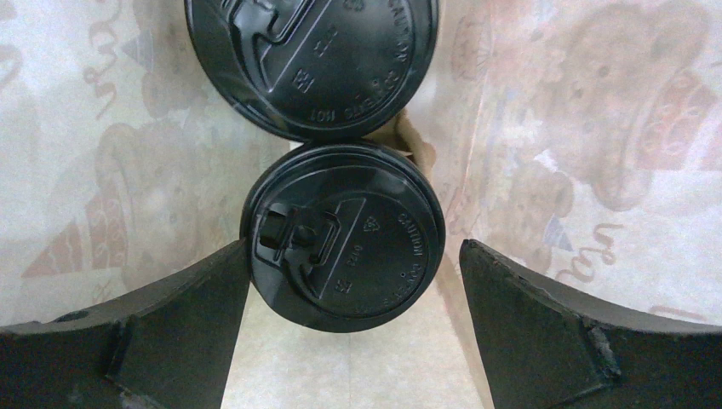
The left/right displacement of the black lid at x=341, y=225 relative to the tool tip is 0.005 meters left.
